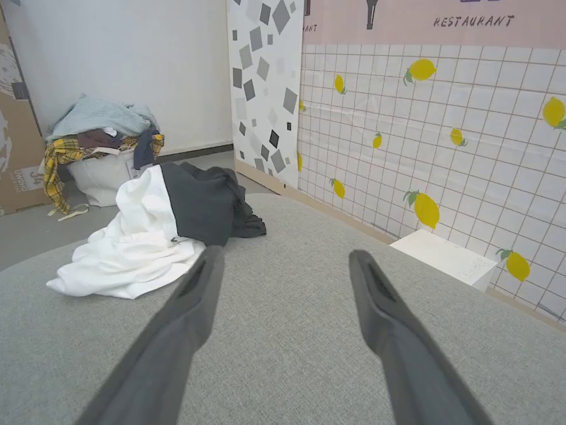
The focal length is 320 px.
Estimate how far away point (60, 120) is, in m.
1.40
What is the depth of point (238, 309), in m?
0.33
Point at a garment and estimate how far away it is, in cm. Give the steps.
Pixel: (216, 217)
Endpoints: (206, 170), (225, 244)
Apparent size = √((225 − 206)² + (244 − 170)²) = 76 px
Physical size ≈ 10.1 cm
Depth = focal length × physical size / apparent size = 320 × 10.1 / 76 = 42.5 cm
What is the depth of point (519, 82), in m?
0.65
